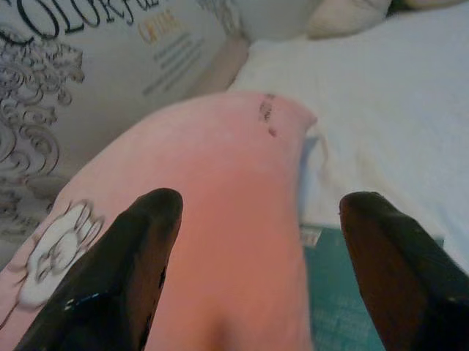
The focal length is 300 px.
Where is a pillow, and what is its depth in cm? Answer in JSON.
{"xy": [335, 17], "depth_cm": 90.4}
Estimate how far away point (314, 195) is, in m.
0.38
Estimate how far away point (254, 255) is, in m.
0.19
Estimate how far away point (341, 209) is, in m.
0.10
